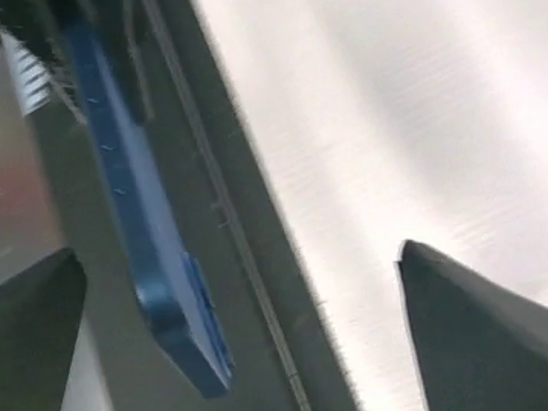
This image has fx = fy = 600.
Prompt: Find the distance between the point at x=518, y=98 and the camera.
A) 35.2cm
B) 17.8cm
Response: A

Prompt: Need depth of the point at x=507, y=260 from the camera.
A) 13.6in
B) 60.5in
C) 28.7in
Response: A

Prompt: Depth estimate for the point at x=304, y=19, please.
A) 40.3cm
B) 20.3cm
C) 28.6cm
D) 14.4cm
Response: A

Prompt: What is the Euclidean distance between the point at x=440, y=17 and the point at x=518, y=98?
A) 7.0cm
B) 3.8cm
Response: A

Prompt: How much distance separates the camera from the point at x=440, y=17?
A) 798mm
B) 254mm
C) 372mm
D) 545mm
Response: C

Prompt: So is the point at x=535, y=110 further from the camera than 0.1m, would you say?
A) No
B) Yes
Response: B

